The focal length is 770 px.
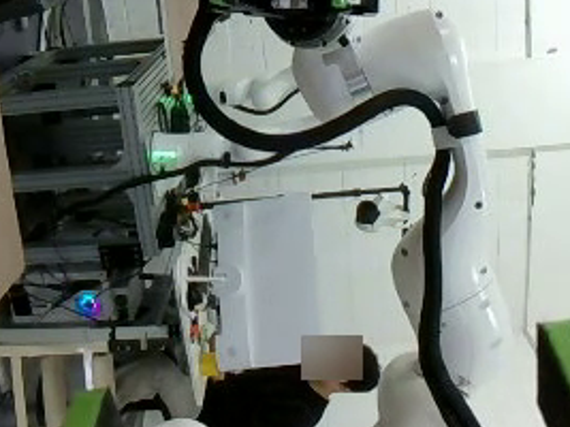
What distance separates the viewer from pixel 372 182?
3750mm

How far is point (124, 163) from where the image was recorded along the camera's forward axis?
2452 millimetres

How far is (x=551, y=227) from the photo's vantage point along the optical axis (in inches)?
161.90

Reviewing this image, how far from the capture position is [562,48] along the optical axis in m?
3.766

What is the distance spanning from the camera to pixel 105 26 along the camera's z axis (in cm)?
380.8

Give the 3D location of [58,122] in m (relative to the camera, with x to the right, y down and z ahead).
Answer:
(-0.770, -0.301, 2.543)

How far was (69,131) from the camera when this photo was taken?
2552mm

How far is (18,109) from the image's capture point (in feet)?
7.606

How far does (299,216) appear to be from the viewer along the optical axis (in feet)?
8.832

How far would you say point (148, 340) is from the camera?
8.928ft

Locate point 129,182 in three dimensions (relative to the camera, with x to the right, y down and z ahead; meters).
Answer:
(-0.491, -0.094, 2.405)
